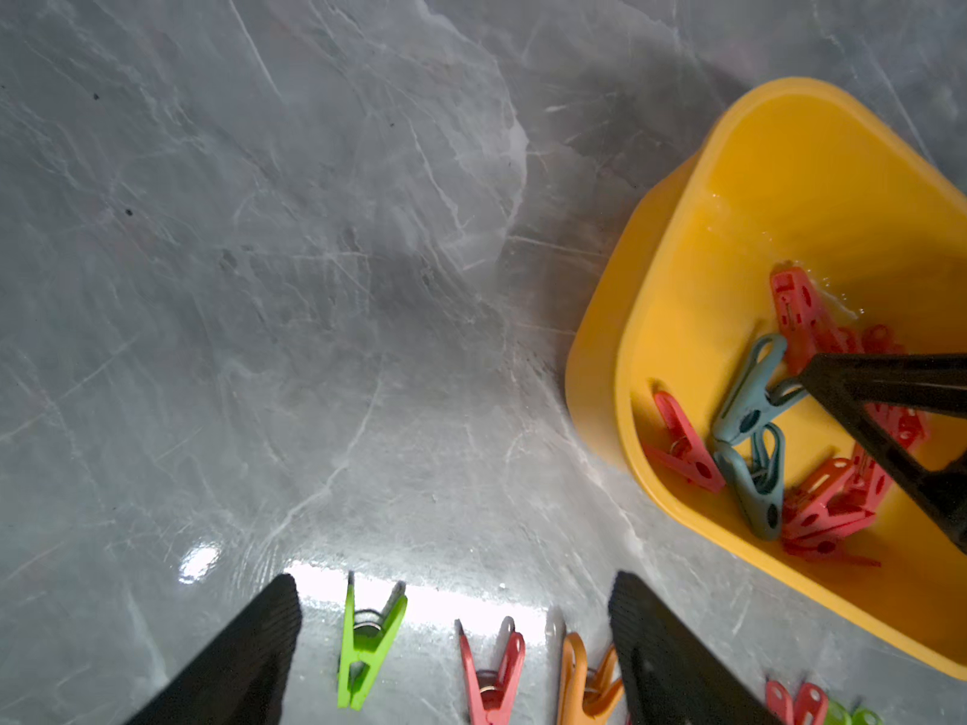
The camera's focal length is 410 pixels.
So if I just push forward from here, do I pass within 2 inches of the red clothespin located at column 689, row 459? -> No
Should the jaws be shifted right to match up with the grey-blue clothespin located at column 754, row 403? -> Yes
Looking at this frame, how far are the fingertips from the green clothespin located at column 367, row 638? Answer in inches. -> 4.5
Determine if the end effector, advanced 10 inches along its pointing direction, would still be short of the grey-blue clothespin located at column 754, row 403. -> No
